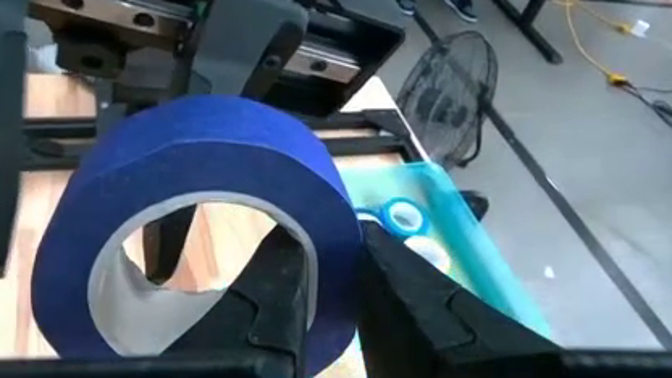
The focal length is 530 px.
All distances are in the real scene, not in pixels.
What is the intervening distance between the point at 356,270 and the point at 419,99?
195.2 centimetres

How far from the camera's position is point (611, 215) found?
2.25 m

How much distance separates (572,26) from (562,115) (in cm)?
109.3

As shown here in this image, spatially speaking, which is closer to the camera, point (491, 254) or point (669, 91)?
point (491, 254)

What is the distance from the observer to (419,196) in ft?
2.38

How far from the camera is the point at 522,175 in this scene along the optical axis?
90.05 inches

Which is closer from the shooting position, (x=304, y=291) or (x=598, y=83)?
(x=304, y=291)

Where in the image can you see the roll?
(181,210)

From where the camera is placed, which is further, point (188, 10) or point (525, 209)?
point (525, 209)

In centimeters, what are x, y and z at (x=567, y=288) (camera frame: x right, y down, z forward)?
(79.2, 33.9, 190.8)

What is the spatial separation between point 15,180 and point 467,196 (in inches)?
26.47

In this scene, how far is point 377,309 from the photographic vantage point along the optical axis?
3.28 inches

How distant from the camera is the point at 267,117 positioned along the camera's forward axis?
0.10 metres

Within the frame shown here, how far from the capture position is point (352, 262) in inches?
3.86

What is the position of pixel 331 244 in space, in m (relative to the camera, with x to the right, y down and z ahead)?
(-0.001, 0.010, 0.095)

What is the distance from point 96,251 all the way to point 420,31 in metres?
3.05

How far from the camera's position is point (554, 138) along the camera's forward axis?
254.0 centimetres

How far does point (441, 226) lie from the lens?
0.70 metres
